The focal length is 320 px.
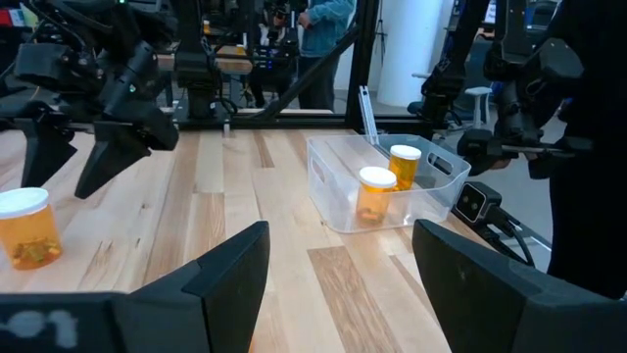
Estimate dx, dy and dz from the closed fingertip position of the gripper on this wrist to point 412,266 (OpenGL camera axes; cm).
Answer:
(9.9, -7.8, -24.7)

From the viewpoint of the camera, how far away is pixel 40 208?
0.294 m

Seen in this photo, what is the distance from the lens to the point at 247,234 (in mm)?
93

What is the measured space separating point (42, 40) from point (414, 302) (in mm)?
429

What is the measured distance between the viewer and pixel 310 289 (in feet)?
1.027

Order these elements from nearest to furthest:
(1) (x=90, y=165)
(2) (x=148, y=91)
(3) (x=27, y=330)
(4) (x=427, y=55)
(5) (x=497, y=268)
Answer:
(3) (x=27, y=330), (5) (x=497, y=268), (1) (x=90, y=165), (2) (x=148, y=91), (4) (x=427, y=55)

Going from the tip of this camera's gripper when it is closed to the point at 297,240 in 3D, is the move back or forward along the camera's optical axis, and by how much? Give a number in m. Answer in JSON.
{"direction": "forward", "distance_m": 0.271}

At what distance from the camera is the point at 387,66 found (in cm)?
349.3

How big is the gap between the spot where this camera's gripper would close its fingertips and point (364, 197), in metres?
0.276

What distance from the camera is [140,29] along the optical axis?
0.382 metres

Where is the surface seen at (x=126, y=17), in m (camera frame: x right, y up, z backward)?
(-0.200, 0.172, -0.332)

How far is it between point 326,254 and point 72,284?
0.248 metres

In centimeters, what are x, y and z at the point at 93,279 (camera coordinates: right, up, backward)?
(-21.1, -9.5, -29.8)

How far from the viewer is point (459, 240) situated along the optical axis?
85 mm

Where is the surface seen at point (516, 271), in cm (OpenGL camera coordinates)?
(4.3, -2.0, -6.7)

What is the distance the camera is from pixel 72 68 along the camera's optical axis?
0.293 meters

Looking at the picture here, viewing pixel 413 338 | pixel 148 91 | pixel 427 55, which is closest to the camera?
pixel 413 338

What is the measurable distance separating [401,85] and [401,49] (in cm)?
38.1

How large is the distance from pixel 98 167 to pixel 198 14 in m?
0.406

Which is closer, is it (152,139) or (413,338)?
(413,338)

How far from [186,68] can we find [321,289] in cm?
53.0

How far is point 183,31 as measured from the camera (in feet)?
1.972

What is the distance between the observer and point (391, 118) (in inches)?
34.69

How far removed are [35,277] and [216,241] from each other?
0.165 metres

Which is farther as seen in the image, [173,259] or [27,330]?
[173,259]

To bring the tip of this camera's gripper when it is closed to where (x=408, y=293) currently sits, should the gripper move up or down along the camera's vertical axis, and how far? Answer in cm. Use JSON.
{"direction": "down", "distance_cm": 9.6}

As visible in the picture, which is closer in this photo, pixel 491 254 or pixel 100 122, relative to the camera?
pixel 491 254
